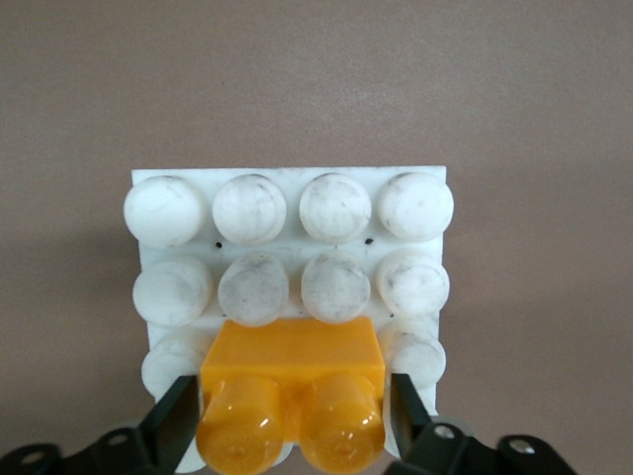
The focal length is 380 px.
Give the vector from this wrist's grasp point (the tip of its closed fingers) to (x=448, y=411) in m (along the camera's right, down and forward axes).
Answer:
(0.073, 0.020, 0.020)

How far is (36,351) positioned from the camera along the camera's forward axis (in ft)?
0.55

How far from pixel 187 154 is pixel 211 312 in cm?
6.5

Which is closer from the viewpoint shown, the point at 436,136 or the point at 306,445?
the point at 306,445

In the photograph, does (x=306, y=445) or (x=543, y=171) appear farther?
(x=543, y=171)

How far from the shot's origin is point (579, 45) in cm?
15.7

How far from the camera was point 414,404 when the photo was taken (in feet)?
0.42

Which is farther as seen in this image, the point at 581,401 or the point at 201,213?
the point at 581,401

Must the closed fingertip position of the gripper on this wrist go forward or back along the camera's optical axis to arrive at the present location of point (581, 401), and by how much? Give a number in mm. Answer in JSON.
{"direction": "forward", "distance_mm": 24}

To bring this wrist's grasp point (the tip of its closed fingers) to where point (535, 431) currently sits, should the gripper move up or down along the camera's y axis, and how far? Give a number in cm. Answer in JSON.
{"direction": "down", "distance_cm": 3.3}

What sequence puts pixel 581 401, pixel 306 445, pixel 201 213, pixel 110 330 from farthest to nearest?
pixel 581 401 → pixel 110 330 → pixel 201 213 → pixel 306 445

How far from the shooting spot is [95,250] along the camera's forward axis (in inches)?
6.33

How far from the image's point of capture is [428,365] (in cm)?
14.9

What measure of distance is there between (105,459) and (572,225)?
0.20 m

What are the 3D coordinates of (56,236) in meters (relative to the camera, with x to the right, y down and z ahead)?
(-0.110, -0.002, 0.159)

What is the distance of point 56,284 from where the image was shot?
6.39 inches

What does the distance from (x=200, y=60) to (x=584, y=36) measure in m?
0.16

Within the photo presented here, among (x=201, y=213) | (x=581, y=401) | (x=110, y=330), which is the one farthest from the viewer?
(x=581, y=401)

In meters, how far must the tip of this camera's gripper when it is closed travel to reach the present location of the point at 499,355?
0.10

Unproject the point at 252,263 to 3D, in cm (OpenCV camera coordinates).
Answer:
(-2.6, 0.8, 14.8)

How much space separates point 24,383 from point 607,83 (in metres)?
0.28

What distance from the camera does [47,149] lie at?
152mm

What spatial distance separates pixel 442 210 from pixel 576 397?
129mm

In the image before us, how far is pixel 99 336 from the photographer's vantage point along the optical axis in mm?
167

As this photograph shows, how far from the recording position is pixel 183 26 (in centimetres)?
14.7

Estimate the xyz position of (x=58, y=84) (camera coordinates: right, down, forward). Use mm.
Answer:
(-102, -61, 148)
